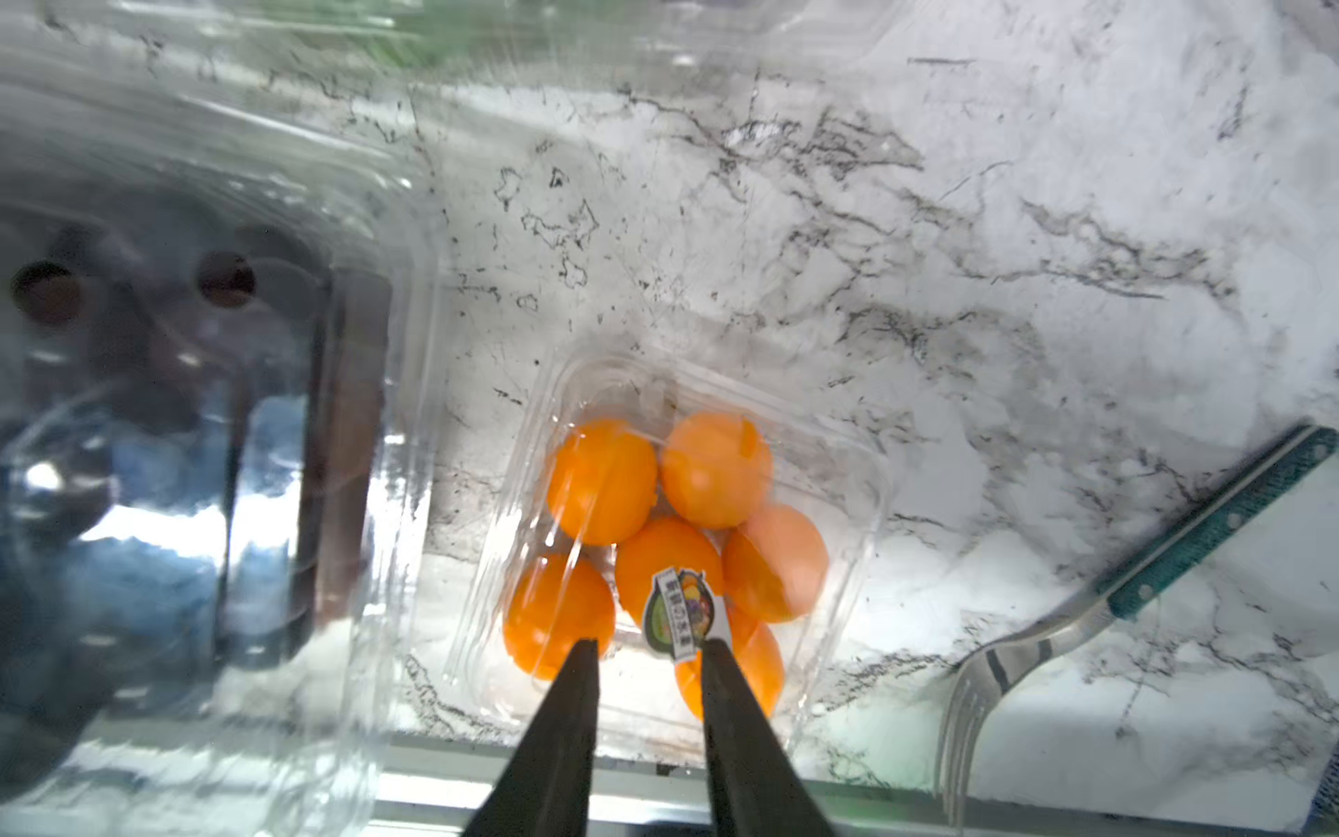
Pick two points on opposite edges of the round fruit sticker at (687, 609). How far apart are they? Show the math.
Physical size ≈ 2.4 cm
Edges: (642, 628), (720, 597)
Size in pixels = √((720 − 642)² + (628 − 597)²) = 84 px
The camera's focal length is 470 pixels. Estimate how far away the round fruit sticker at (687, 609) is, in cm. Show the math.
Distance from the camera = focal length × physical size / size in pixels = 470 × 2.4 / 84 = 13.4 cm
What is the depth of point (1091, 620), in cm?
19.3
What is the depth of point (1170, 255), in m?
0.182
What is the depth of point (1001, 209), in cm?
16.8
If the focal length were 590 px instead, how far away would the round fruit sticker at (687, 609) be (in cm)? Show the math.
Distance from the camera = focal length × physical size / size in pixels = 590 × 2.4 / 84 = 16.9 cm
